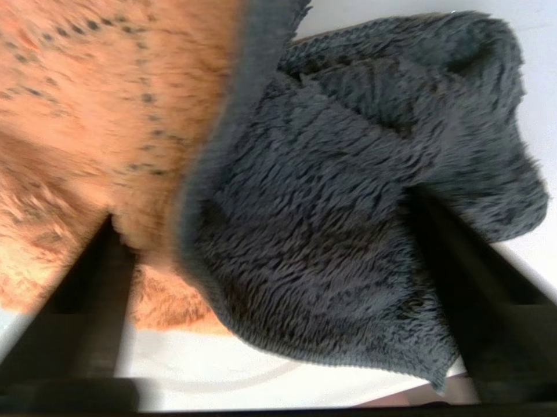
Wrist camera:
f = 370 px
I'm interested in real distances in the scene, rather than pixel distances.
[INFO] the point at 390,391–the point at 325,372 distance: 40mm
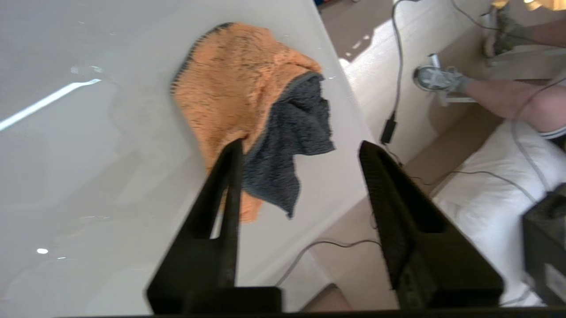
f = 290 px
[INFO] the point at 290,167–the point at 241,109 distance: 63mm
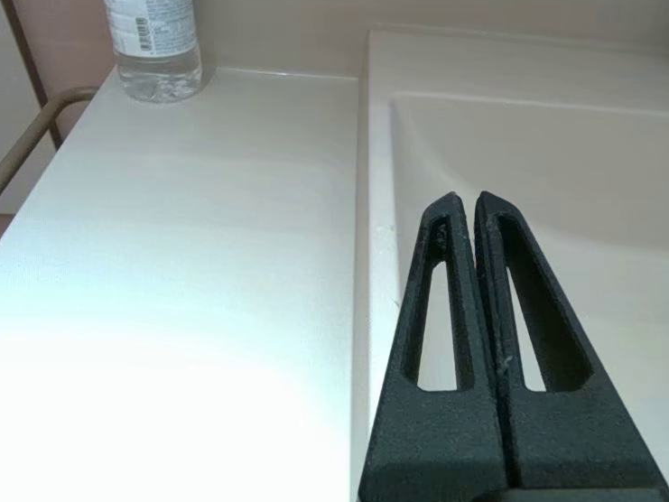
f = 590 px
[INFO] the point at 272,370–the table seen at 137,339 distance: 79mm
